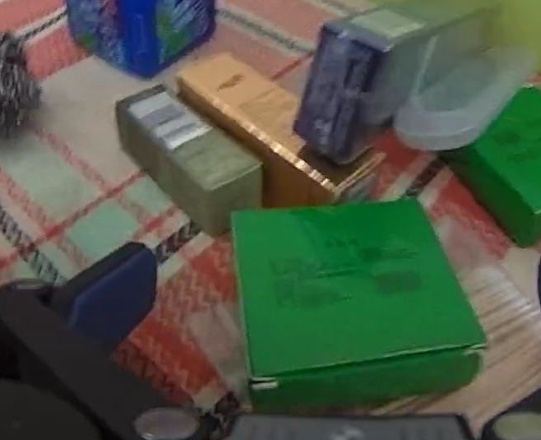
(1) Depth to the green box @ (x=356, y=308), please.
Solution: It's 6.3in away.
(2) Depth to pixel (x=509, y=269), please.
Solution: It's 8.1in away.
(3) Depth to pixel (x=307, y=195), please.
Solution: It's 7.7in away.
(4) Depth to pixel (x=91, y=349), please.
Solution: It's 3.1in away.
(5) Depth to pixel (x=504, y=168), please.
Solution: It's 8.4in away.
(6) Depth to pixel (x=62, y=95), please.
Solution: It's 10.1in away.
